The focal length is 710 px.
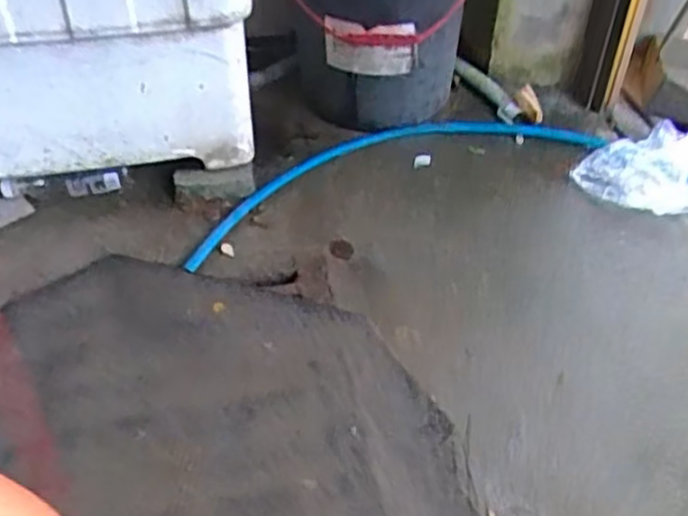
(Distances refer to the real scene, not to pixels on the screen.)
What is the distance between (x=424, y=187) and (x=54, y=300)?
56.5 centimetres

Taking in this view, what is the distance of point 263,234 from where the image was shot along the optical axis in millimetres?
1100

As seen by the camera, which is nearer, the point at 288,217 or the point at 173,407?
the point at 173,407

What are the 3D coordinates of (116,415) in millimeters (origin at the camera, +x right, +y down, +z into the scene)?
(-273, 189, 876)

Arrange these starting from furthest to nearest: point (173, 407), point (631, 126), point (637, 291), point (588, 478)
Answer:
point (631, 126) > point (637, 291) > point (173, 407) > point (588, 478)

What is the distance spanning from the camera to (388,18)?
1.119 metres

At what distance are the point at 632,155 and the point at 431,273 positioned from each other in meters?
0.411

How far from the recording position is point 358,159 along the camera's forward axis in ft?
3.833

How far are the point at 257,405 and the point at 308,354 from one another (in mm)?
91

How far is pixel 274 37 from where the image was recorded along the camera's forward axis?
4.355 ft

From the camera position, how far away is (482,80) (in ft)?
4.180

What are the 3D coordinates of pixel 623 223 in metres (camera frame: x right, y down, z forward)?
(0.443, -0.055, 1.104)

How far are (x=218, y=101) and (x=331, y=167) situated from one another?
209 millimetres

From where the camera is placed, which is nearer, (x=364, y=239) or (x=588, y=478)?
(x=588, y=478)

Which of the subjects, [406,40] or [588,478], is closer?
[588,478]

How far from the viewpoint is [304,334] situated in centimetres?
93.9

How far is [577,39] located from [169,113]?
0.696 metres

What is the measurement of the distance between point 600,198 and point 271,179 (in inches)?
20.89

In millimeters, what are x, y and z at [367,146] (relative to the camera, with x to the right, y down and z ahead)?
(39, -186, 1187)

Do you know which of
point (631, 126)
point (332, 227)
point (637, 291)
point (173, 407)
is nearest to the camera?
point (173, 407)

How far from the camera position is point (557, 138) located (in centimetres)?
123.0

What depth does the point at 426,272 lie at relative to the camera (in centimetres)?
103.6

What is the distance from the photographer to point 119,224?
1.125 metres
